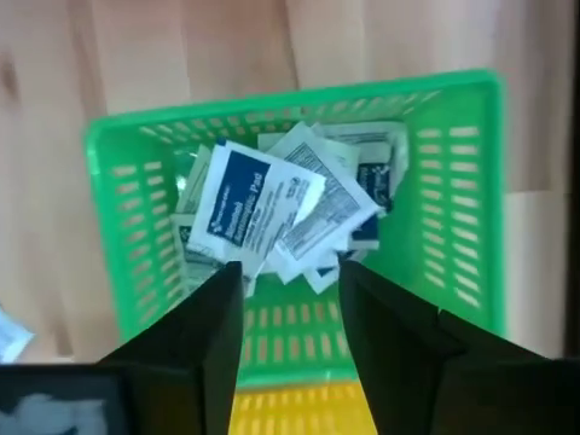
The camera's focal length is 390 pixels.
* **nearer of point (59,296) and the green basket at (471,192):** The green basket at (471,192).
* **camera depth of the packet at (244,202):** 163 mm.
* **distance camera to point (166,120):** 141 mm.
